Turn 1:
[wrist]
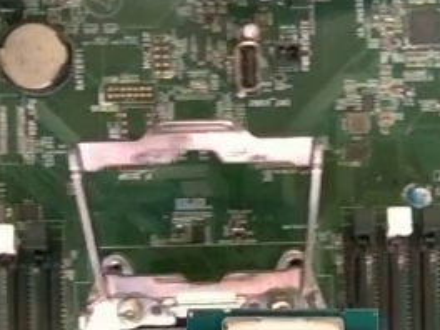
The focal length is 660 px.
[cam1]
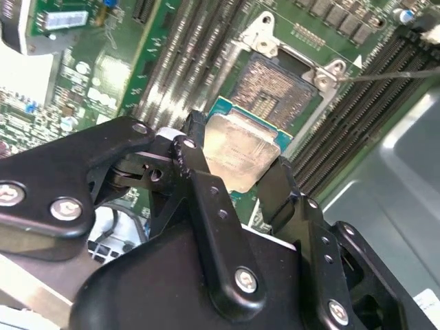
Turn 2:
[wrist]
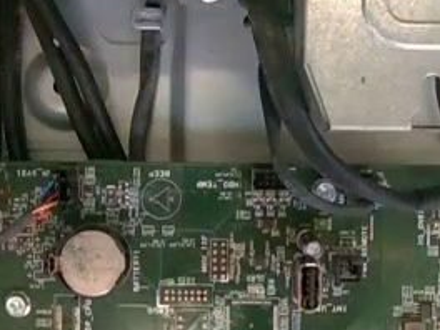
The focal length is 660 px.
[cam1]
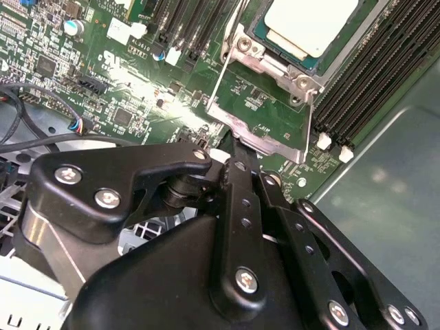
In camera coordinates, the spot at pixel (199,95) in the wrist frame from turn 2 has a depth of 218 mm.
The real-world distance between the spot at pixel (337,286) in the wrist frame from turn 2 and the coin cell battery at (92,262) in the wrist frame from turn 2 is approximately 75 mm.
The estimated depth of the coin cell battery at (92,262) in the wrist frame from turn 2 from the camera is 200 mm.
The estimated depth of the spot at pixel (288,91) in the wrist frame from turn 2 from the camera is 133 mm.
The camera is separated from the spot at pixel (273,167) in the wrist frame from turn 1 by 208 mm.
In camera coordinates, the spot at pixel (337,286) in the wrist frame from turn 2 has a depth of 205 mm.
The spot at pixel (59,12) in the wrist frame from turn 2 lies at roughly 209 mm from the camera.
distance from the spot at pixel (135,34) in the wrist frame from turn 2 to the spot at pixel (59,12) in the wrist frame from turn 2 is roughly 26 mm
